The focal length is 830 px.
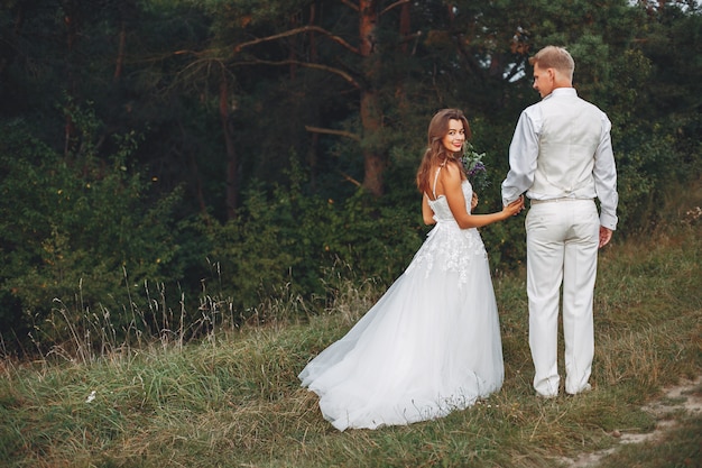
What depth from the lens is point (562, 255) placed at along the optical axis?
201 inches

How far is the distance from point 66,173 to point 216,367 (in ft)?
30.8

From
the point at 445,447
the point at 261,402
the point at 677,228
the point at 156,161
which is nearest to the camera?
the point at 445,447

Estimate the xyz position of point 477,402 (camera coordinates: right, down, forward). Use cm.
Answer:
(78, 104, 514)

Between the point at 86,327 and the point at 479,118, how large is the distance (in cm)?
715

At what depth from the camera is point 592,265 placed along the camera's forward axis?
510 centimetres

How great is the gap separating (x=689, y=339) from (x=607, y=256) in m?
4.27

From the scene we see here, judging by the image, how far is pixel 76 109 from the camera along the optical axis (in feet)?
49.6

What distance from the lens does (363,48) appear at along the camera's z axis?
15.9m

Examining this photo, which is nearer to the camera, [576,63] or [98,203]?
[576,63]

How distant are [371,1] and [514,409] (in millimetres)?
11736

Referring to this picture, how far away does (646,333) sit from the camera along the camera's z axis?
21.5 feet

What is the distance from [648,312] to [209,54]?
10.4 m

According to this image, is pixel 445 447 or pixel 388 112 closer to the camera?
pixel 445 447

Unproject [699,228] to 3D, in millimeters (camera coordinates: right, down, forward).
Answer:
(4503, -73, 10719)

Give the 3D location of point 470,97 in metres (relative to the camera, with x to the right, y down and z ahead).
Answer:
(2.12, -2.43, 14.70)

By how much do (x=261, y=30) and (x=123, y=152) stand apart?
373cm

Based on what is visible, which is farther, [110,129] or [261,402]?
[110,129]

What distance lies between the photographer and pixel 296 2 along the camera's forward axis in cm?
1398

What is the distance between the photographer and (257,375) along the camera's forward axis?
6.09 meters

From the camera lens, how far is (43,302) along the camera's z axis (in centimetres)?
1311

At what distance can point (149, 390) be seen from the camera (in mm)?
5777

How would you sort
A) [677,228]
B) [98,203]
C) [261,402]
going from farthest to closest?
[98,203] > [677,228] > [261,402]
